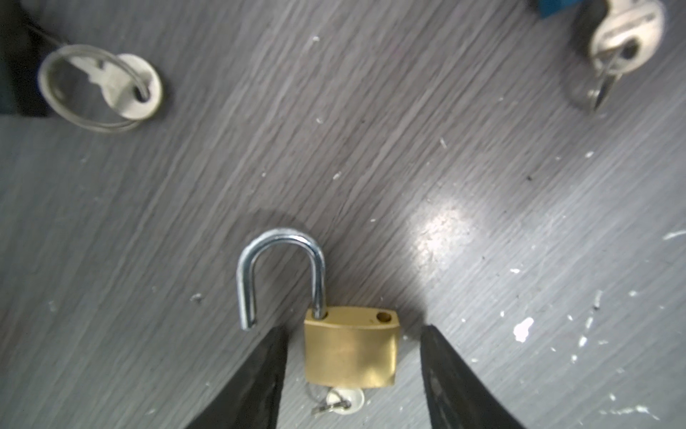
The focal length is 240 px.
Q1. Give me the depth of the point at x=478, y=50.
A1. I'd estimate 7.2 centimetres.

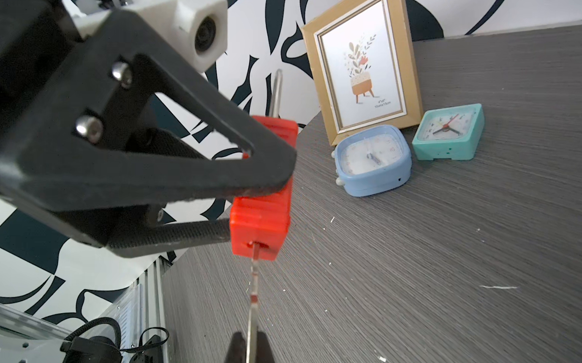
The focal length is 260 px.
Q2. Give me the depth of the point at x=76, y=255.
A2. I'd estimate 49.0 centimetres.

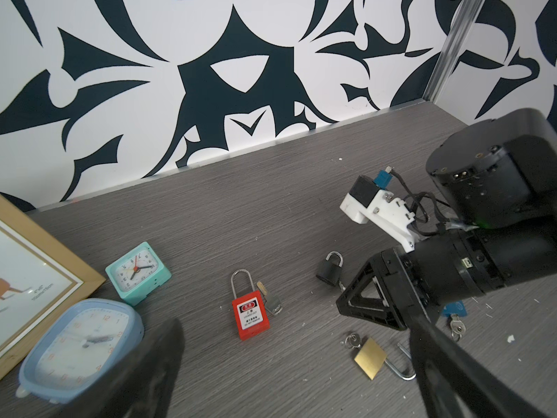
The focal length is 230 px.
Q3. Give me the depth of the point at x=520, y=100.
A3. I'd estimate 52.3 centimetres.

